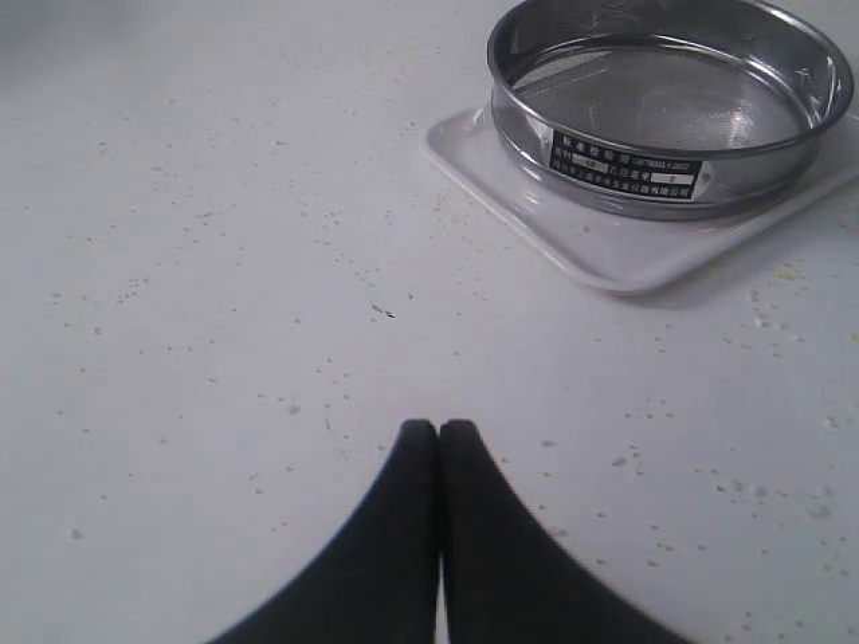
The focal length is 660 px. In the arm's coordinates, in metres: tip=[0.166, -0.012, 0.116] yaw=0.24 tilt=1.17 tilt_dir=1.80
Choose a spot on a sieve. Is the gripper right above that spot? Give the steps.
Sieve: at (651, 108)
Spot straight below the gripper: below the image
Offset right in the image ≈ 0.143 m
Offset up in the image ≈ 0.325 m
Image right, in the arm's axes = (cos(yaw), sin(yaw)) = (cos(0.24), sin(0.24)) = (0.971, 0.238)
Image up, in the arm's axes = (-sin(yaw), cos(yaw)) = (-0.238, 0.971)
Move = offset right × image right + offset up × image up = 0.143 × (0.971, 0.238) + 0.325 × (-0.238, 0.971) = (0.062, 0.350) m
New position = tip + move = (0.166, -0.012) + (0.062, 0.350) = (0.228, 0.338) m
Distance to move = √(0.062² + 0.350²) = 0.355 m
Lined up (within 0.02 m)? 0.355 ≥ 0.02, so no
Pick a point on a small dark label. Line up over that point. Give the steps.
Small dark label: at (600, 167)
Spot straight below the gripper: below the image
Offset right in the image ≈ 0.088 m
Offset up in the image ≈ 0.226 m
Image right, in the arm's axes = (cos(yaw), sin(yaw)) = (cos(0.24), sin(0.24)) = (0.971, 0.238)
Image up, in the arm's axes = (-sin(yaw), cos(yaw)) = (-0.238, 0.971)
Move = offset right × image right + offset up × image up = 0.088 × (0.971, 0.238) + 0.226 × (-0.238, 0.971) = (0.032, 0.240) m
New position = tip + move = (0.166, -0.012) + (0.032, 0.240) = (0.198, 0.228) m
Distance to move = √(0.032² + 0.240²) = 0.242 m
Already lined up (within 0.02 m)? 0.242 ≥ 0.02, so no
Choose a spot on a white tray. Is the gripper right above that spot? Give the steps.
White tray: at (622, 255)
Spot straight below the gripper: below the image
Offset right in the image ≈ 0.100 m
Offset up in the image ≈ 0.195 m
Image right, in the arm's axes = (cos(yaw), sin(yaw)) = (cos(0.24), sin(0.24)) = (0.971, 0.238)
Image up, in the arm's axes = (-sin(yaw), cos(yaw)) = (-0.238, 0.971)
Move = offset right × image right + offset up × image up = 0.100 × (0.971, 0.238) + 0.195 × (-0.238, 0.971) = (0.051, 0.213) m
New position = tip + move = (0.166, -0.012) + (0.051, 0.213) = (0.217, 0.201) m
Distance to move = √(0.051² + 0.213²) = 0.219 m
Lined up (within 0.02 m)? 0.219 ≥ 0.02, so no
